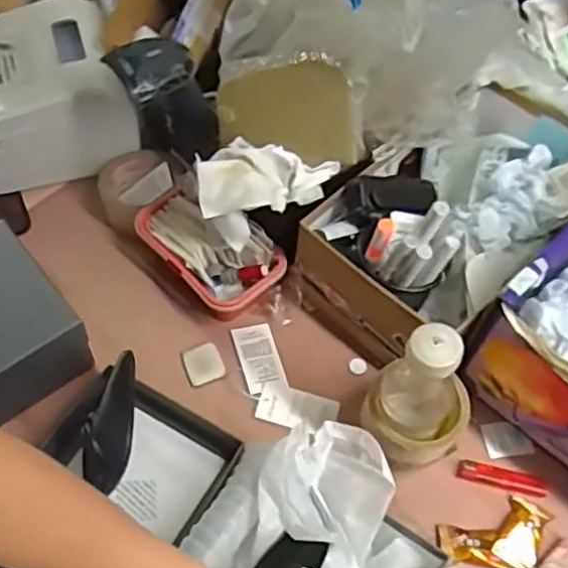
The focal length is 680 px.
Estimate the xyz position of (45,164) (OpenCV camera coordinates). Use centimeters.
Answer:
(-27.9, -13.6, 78.0)

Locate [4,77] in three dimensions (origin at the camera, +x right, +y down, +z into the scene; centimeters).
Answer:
(-30.5, -22.1, 73.1)

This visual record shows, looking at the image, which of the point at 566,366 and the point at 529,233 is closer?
the point at 566,366

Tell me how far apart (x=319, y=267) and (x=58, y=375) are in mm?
290

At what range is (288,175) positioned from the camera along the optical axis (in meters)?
0.692

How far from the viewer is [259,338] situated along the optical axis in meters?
0.735

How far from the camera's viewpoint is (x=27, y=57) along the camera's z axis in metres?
0.751

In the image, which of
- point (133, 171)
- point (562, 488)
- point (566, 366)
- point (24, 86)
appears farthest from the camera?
point (133, 171)

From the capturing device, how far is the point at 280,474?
524 mm

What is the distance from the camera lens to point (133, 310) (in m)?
0.764

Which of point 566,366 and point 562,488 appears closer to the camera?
point 566,366

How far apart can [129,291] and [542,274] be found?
428 mm

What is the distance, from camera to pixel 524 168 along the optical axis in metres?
0.751

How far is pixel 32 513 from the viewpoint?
0.370 m

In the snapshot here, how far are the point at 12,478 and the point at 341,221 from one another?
434 millimetres

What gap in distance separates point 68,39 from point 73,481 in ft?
1.784

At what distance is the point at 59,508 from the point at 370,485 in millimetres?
248

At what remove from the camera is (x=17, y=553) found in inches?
14.82

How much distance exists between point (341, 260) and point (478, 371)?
168mm

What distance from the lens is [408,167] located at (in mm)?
782

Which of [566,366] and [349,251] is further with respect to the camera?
[349,251]

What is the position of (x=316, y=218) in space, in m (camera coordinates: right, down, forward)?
(0.029, -0.062, 0.697)

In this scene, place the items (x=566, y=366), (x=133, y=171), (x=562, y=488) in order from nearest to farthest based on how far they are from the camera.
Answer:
1. (x=566, y=366)
2. (x=562, y=488)
3. (x=133, y=171)
